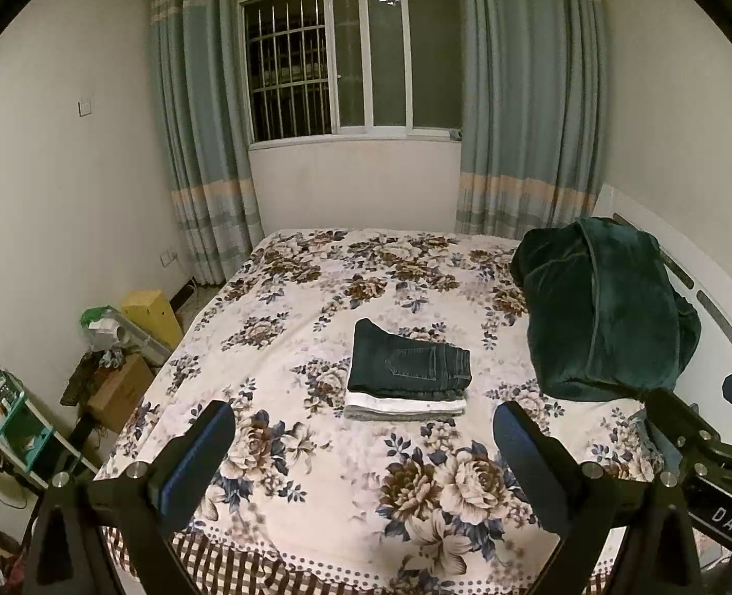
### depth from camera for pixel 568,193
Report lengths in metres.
Maybe 1.46 metres.

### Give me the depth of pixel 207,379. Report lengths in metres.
I'd say 0.86 metres.

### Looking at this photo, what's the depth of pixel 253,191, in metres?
Approximately 1.83 metres.

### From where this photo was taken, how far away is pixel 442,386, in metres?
Its depth is about 0.69 metres.

